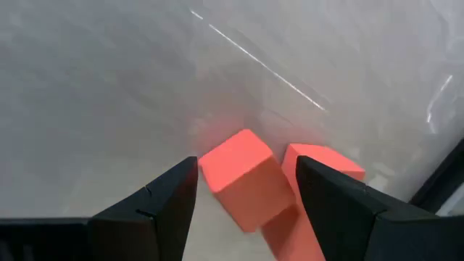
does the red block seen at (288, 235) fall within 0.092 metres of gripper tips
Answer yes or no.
yes

